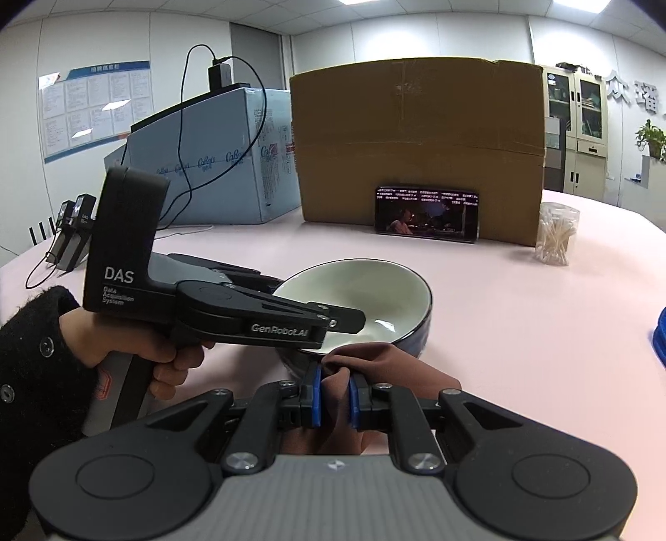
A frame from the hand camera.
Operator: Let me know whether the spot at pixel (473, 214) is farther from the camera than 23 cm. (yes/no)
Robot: yes
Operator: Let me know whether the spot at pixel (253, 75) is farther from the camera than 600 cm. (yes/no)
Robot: no
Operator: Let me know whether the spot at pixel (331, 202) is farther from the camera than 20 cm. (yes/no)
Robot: yes
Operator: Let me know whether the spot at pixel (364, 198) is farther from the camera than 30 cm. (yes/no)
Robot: yes
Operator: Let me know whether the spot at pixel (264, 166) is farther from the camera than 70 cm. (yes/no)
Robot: no
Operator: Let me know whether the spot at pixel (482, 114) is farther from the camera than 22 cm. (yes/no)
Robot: yes
